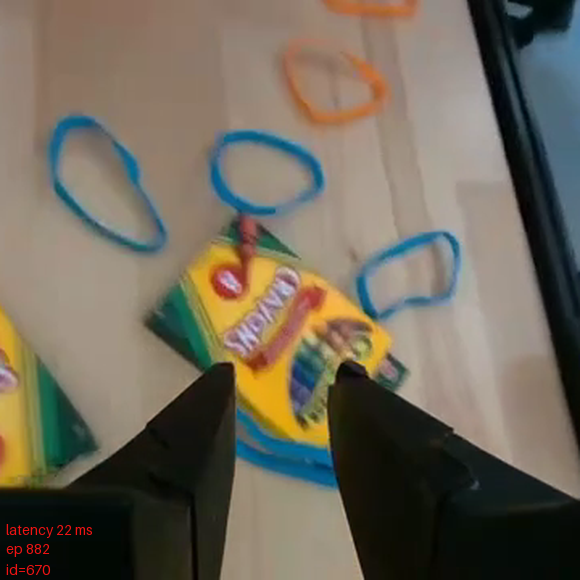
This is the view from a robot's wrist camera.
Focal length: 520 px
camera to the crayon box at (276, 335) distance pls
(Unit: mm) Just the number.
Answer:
233
